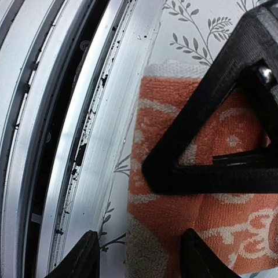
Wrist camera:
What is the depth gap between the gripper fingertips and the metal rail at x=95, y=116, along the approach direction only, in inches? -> 2.1in
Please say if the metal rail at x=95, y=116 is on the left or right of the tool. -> Left
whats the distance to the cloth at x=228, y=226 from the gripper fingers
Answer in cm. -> 5.2cm
